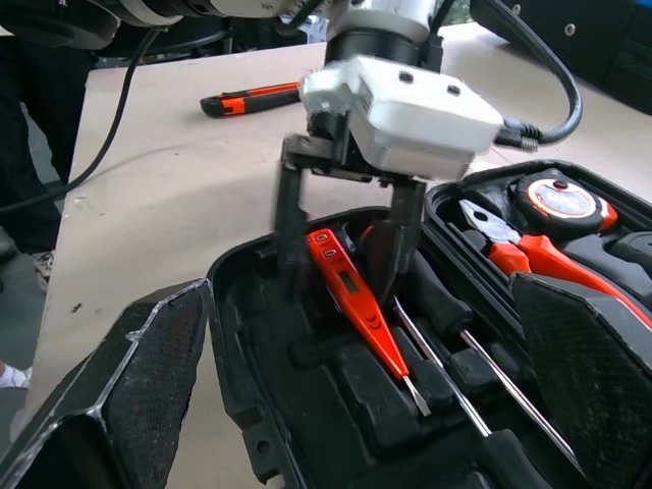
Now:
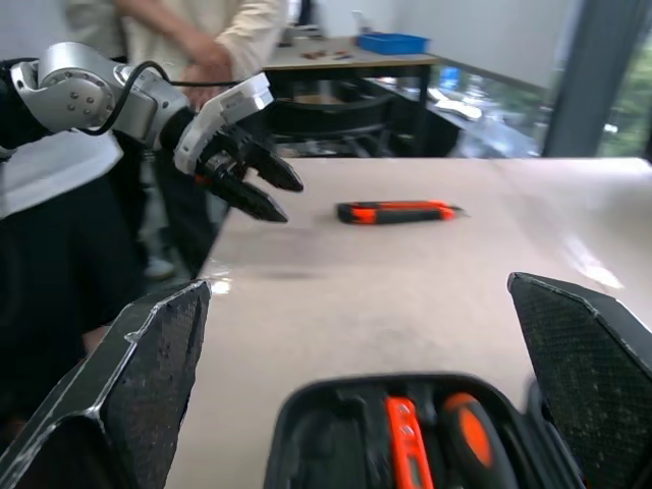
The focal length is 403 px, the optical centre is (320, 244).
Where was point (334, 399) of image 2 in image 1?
[257, 259]
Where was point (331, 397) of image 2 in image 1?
[254, 259]
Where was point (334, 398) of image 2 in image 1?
[257, 258]
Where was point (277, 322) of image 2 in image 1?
[173, 219]
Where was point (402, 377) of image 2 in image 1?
[316, 221]
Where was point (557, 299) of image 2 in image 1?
on the gripper
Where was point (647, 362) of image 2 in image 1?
on the gripper
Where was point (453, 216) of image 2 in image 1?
hidden
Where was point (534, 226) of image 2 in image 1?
hidden
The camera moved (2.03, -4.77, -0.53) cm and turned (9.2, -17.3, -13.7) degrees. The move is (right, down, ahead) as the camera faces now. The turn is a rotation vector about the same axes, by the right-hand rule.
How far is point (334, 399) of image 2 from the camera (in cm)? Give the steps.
Match in image 1: (257, 259)
Lens distortion: small
Without the rotation = (257, 259) rotated by (-9.2, 17.3, 13.7) degrees = (369, 324)
Parallax in y = 324 - 399 = -75 px
Pixels from centre = 324 - 244 = 80 px
Depth = (focal length * move down - pixels from centre * move ahead) / parallax = (403 * (-4.77) - 80 * (-0.53)) / (-75) = (-1922.31 - (-42.4)) / (-75) = -1879.91 / (-75) = 25.1 cm
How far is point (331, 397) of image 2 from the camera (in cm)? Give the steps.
Match in image 1: (254, 259)
Lens distortion: small
Without the rotation = (254, 259) rotated by (-9.2, 17.3, 13.7) degrees = (366, 323)
Parallax in y = 323 - 397 = -74 px
Pixels from centre = 323 - 244 = 79 px
Depth = (focal length * move down - pixels from centre * move ahead) / parallax = (403 * (-4.77) - 79 * (-0.53)) / (-74) = (-1922.31 - (-41.87)) / (-74) = -1880.44 / (-74) = 25.4 cm
